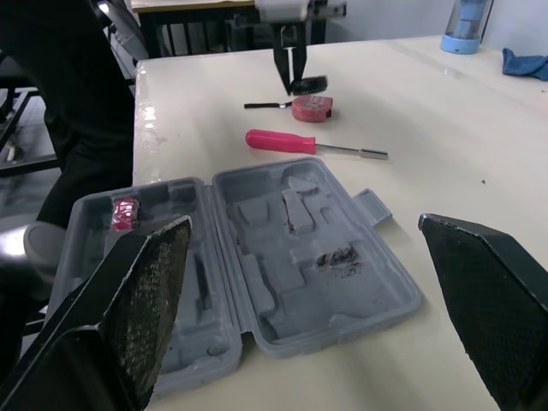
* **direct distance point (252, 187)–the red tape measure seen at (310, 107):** 17.9 cm
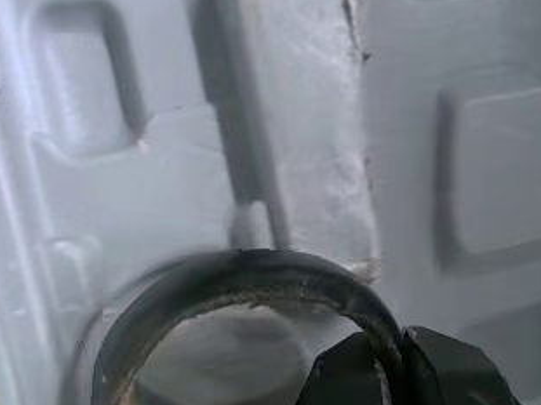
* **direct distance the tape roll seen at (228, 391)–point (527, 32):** 7.4 cm
